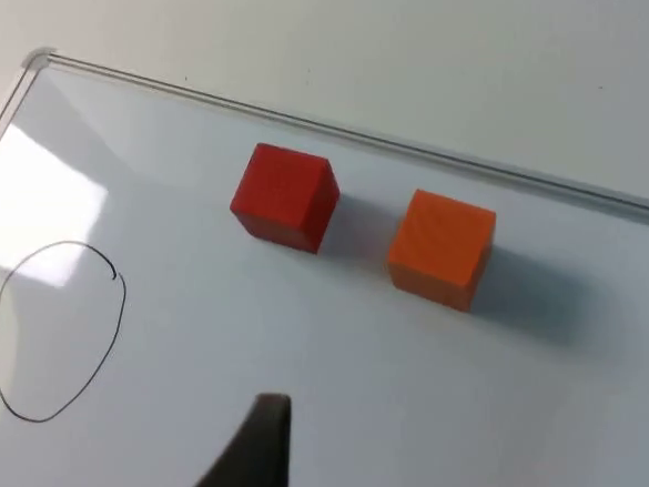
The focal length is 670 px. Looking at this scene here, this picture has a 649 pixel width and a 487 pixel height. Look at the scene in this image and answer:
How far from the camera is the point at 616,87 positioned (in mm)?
459

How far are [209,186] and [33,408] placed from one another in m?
0.19

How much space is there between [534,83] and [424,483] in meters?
0.28

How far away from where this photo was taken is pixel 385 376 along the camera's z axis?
1.358 ft

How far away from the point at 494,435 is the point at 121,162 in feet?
1.07

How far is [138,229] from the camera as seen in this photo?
0.48 m

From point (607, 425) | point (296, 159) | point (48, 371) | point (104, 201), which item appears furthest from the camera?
point (104, 201)

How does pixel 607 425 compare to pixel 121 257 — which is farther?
pixel 121 257

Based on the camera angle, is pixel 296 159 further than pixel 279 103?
No

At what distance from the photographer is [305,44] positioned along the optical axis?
522mm

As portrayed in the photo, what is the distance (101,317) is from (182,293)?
0.195 ft

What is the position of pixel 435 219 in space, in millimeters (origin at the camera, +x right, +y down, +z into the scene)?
(64, -14, 389)

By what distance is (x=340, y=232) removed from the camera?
17.92 inches

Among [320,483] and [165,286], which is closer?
[320,483]

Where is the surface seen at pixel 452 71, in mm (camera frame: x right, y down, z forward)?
(91, -122, 488)

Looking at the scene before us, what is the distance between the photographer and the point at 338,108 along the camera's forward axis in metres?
0.49

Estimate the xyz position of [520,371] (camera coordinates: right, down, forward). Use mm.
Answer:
(116, 76, 400)

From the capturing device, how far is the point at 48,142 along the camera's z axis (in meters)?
0.53

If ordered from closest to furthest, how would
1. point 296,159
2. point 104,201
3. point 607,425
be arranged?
1. point 607,425
2. point 296,159
3. point 104,201

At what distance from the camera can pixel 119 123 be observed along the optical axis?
1.717ft

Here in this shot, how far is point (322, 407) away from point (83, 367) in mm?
166

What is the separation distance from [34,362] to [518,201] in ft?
1.12

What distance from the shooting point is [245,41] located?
1.754ft
